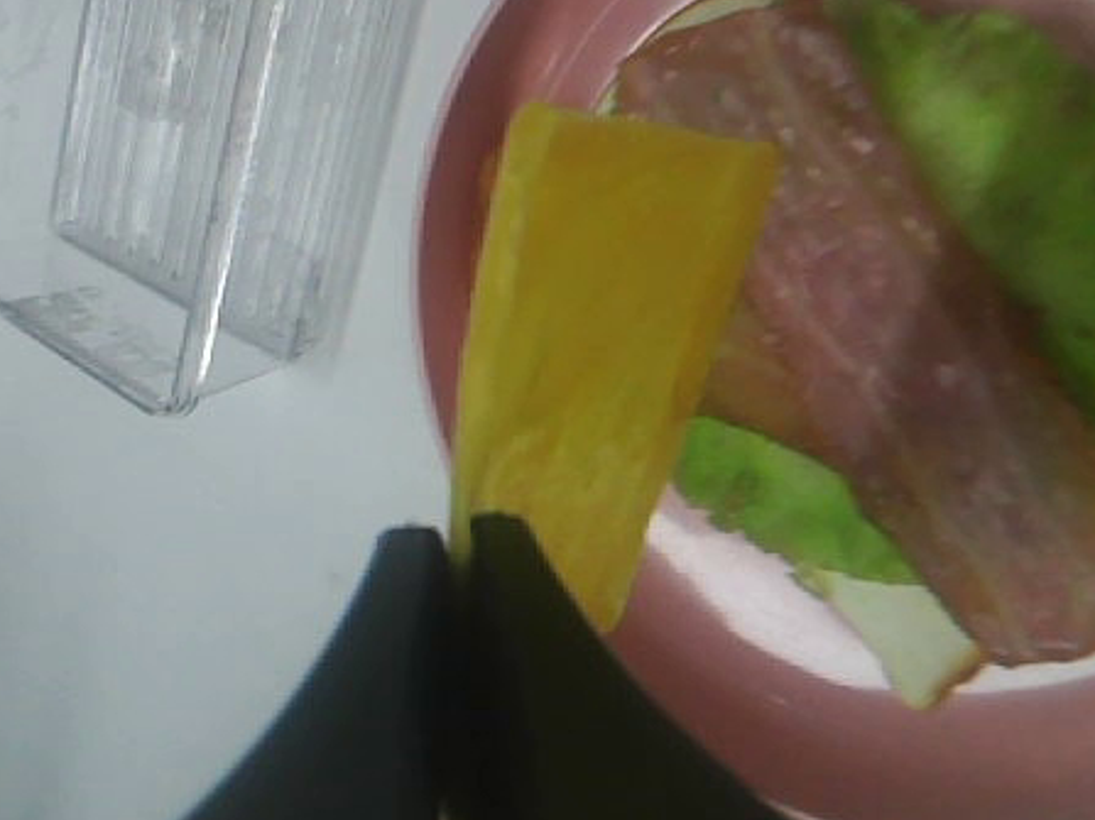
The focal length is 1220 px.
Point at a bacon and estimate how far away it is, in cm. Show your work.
Location: (880, 356)
Opposite edges: (653, 39), (1064, 657)
Apparent size = sqrt((1064 - 653)^2 + (657 - 39)^2) = 742 px
Actual size: about 14.0 cm
Distance from the camera = focal length * actual size / apparent size = 1220 * 14.0 / 742 = 23.0 cm
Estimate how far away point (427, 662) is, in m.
0.093
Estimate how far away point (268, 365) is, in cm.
36.6
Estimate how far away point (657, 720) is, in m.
0.082
